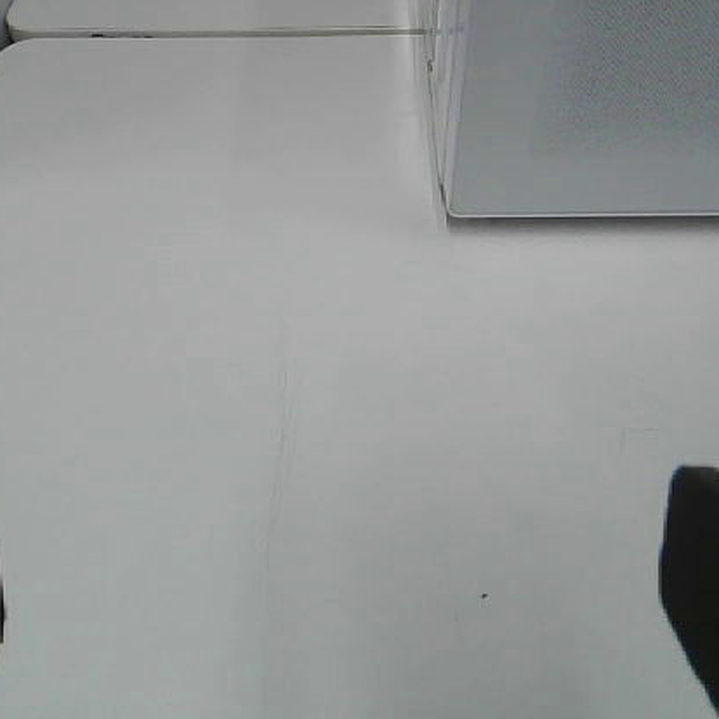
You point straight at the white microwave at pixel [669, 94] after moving 18.7 cm to the right and 2.7 cm up.
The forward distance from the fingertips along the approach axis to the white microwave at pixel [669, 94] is 38.0 cm.
